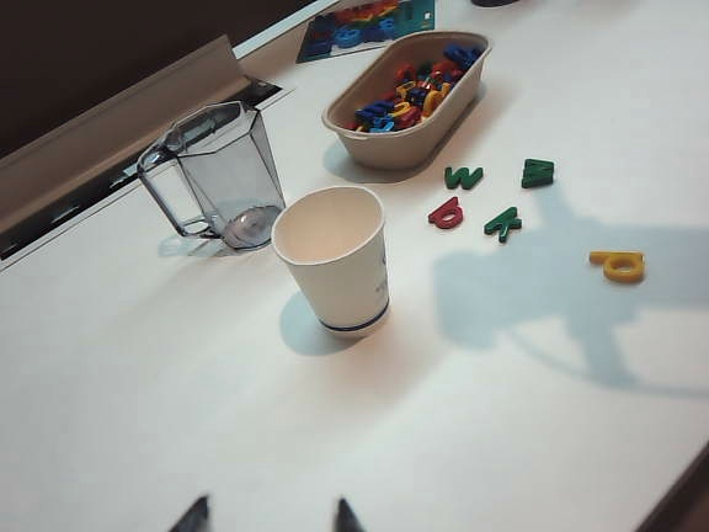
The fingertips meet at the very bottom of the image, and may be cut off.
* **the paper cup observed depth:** 390 millimetres
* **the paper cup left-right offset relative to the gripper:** 8 millimetres to the right
